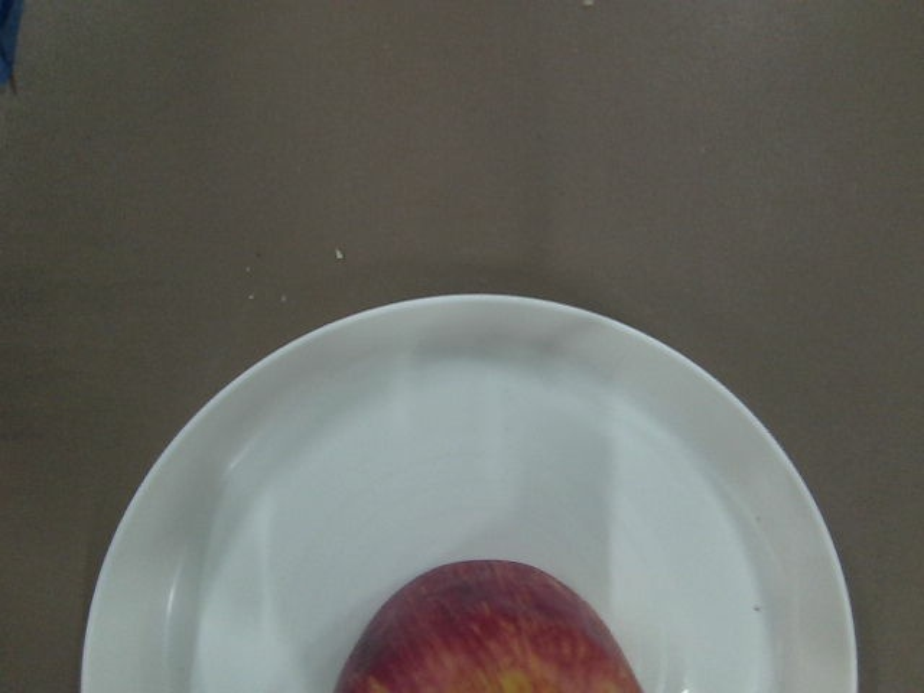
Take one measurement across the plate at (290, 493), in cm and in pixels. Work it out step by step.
Physical size ≈ 17.9 cm
Edge pixels: (136, 494), (810, 494)
Apparent size = 810 - 136 = 674 px
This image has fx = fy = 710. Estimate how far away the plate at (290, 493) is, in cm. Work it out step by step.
Depth = focal length · physical size / apparent size = 710 · 17.9 / 674 = 18.9 cm
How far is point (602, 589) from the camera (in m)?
0.195
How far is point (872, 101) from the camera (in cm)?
21.8
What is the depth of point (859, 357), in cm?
21.2
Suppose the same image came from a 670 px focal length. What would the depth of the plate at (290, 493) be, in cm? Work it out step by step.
Depth = focal length · physical size / apparent size = 670 · 17.9 / 674 = 17.8 cm
